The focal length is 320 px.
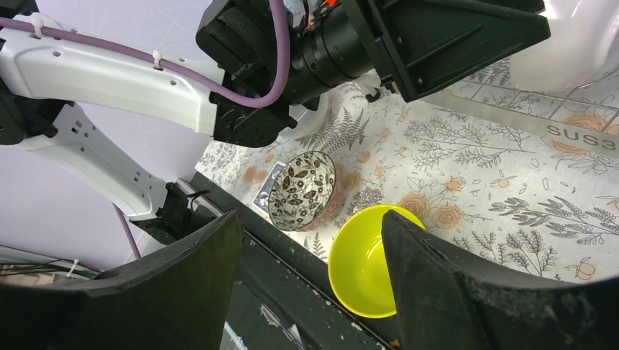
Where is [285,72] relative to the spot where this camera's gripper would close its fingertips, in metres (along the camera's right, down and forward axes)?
(-0.021, -0.103, 0.103)

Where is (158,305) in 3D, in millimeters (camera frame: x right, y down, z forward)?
(-35, 29, 71)

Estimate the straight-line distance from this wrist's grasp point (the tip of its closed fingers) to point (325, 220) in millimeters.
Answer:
252

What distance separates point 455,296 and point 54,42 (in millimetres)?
349

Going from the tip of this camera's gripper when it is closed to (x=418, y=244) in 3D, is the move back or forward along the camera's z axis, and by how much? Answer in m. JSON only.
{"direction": "back", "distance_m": 0.051}

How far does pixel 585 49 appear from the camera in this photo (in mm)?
221

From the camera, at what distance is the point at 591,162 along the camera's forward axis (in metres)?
0.276

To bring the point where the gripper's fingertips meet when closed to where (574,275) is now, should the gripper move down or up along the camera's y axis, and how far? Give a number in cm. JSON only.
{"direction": "down", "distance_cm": 5.9}

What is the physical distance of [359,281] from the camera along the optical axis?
0.347 metres

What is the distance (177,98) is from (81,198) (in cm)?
60.3

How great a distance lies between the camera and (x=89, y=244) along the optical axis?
0.755m

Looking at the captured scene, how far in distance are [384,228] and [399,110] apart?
1.112 ft

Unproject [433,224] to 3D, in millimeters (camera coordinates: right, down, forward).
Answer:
(132, 50, 343)

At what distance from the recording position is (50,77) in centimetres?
27.2

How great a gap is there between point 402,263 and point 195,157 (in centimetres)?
82.9

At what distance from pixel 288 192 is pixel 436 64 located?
30.4 centimetres

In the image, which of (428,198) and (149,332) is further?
(428,198)

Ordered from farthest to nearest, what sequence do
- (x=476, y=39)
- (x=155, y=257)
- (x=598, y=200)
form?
(x=598, y=200) → (x=476, y=39) → (x=155, y=257)

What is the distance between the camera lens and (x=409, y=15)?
7.60 inches

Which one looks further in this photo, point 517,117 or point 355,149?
point 355,149

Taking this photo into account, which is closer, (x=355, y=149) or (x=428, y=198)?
(x=428, y=198)

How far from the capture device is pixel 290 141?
58.9cm

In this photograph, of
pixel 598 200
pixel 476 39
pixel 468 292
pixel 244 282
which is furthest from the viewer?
pixel 244 282

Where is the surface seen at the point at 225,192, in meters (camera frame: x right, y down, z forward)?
(-0.183, 0.030, 0.663)

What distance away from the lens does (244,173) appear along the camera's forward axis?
64.3cm

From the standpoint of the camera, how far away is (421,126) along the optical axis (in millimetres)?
413

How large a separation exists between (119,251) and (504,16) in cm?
91.1
